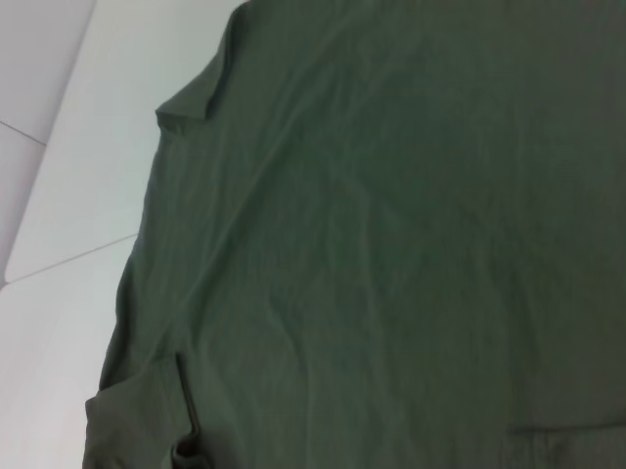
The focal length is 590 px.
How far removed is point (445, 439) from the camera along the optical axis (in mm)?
293

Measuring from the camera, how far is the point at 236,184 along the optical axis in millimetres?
511

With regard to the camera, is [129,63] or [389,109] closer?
[389,109]

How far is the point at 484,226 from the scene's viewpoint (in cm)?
32.5

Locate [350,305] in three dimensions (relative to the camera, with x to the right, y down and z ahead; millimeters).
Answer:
(20, 42, 368)

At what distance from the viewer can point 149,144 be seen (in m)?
0.66

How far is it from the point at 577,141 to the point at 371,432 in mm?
188

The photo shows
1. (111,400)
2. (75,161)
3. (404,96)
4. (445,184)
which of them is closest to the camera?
(445,184)

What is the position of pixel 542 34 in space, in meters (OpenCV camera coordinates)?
(0.131, -0.119, 0.350)

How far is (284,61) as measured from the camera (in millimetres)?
535

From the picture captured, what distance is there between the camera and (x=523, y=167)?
32.3 cm

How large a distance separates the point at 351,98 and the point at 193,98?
244 millimetres

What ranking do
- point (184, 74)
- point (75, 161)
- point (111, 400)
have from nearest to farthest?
point (111, 400)
point (184, 74)
point (75, 161)

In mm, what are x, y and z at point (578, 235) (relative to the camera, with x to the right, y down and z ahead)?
(125, -1, 288)

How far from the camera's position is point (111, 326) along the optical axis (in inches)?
22.04

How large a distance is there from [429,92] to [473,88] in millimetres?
34

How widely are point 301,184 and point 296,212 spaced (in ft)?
0.08

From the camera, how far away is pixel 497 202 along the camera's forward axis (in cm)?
32.6

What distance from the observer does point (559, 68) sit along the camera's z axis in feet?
1.09

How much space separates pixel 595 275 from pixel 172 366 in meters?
0.32

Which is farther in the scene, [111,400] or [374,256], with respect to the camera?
[111,400]

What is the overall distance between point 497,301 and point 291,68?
30.5 cm

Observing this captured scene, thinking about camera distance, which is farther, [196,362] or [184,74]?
[184,74]
